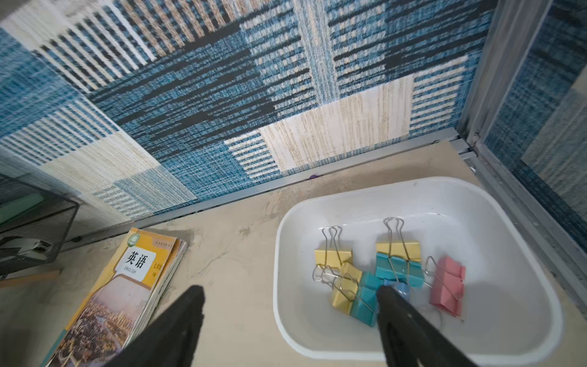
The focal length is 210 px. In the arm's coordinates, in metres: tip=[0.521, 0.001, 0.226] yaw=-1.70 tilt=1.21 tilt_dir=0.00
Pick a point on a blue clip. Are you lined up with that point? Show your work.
Blue clip: at (384, 272)
Where the gripper would land if it went straight down: (348, 348)
Offset right in the picture ≈ 0.060 m
Offset up in the picture ≈ 0.068 m
Picture right, in the arm's axes = (cos(yaw), sin(yaw)) = (cos(-1.70), sin(-1.70)) = (-0.129, -0.992)
Picture up, in the arm's axes = (-sin(yaw), cos(yaw)) = (0.992, -0.129)
Move = offset right * picture right + offset up * picture up = 0.060 * (-0.129, -0.992) + 0.068 * (0.992, -0.129) = (0.060, -0.068) m
Goal = tip + move = (0.521, 0.001) + (0.060, -0.068) = (0.581, -0.067) m
Length of the move = sqrt(0.060^2 + (-0.068)^2) = 0.091 m
Lined up (within 0.02 m)? 0.091 >= 0.02, so no
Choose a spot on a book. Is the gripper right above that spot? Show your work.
Book: at (117, 307)
Where the gripper would land if it went straight down: (348, 348)
Offset right in the picture ≈ -0.391 m
Offset up in the picture ≈ 0.059 m
Picture right, in the arm's axes = (cos(yaw), sin(yaw)) = (cos(-1.70), sin(-1.70)) = (-0.129, -0.992)
Picture up, in the arm's axes = (-sin(yaw), cos(yaw)) = (0.992, -0.129)
Move = offset right * picture right + offset up * picture up = -0.391 * (-0.129, -0.992) + 0.059 * (0.992, -0.129) = (0.109, 0.380) m
Goal = tip + move = (0.521, 0.001) + (0.109, 0.380) = (0.630, 0.381) m
Length of the move = sqrt(0.109^2 + 0.380^2) = 0.395 m
Lined up (within 0.02 m)? 0.395 >= 0.02, so no
